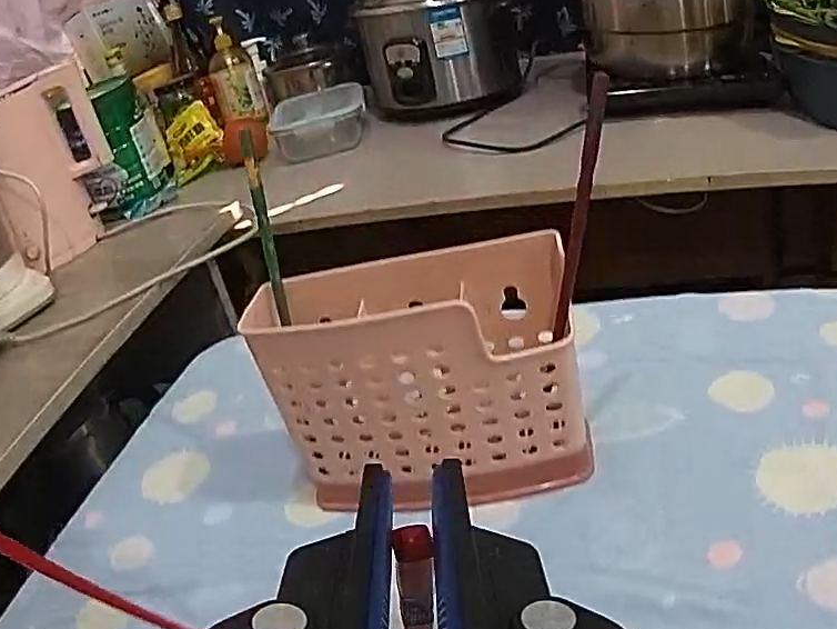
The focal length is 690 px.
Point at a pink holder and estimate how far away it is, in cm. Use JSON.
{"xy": [422, 397], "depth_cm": 38.4}
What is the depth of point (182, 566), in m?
0.428
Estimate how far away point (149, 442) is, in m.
0.562
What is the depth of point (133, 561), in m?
0.438
